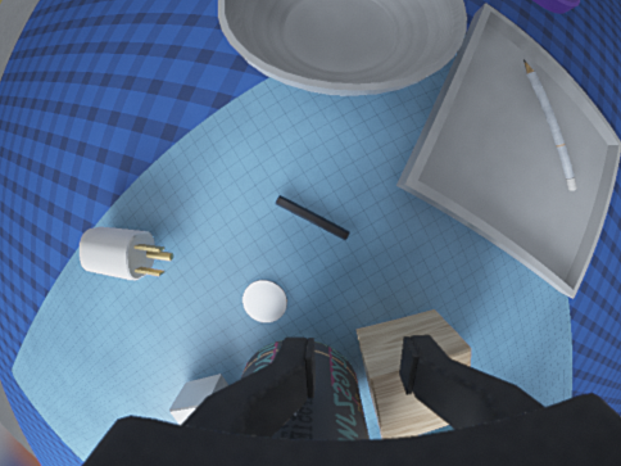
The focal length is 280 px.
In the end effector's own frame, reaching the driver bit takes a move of 20 mm left, 52 mm up and 45 mm forward.
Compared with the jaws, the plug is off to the left.
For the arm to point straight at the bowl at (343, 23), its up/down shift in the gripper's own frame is 164 mm up.
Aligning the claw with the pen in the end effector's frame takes 134 mm right and 121 mm up.
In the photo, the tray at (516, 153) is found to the right of the gripper.
